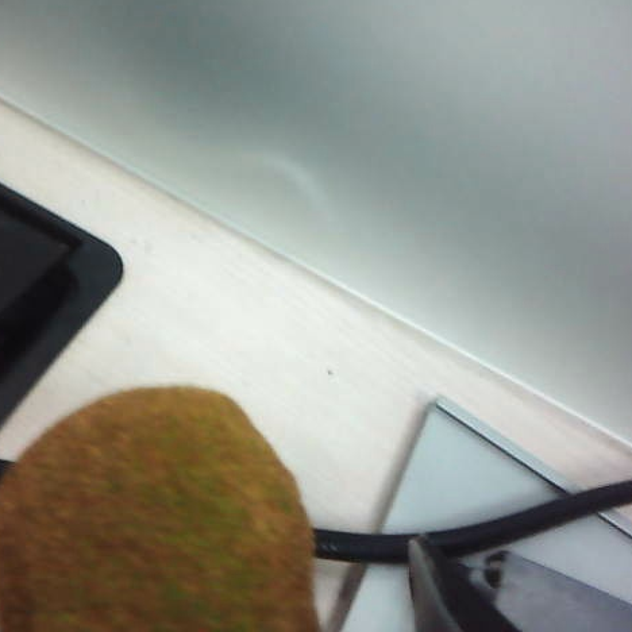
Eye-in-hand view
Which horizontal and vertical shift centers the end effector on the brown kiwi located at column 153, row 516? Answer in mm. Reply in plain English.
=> In the plane normal to the approach direction, the tool must move to align with the brown kiwi located at column 153, row 516 by 3 millimeters left and 4 millimeters up.
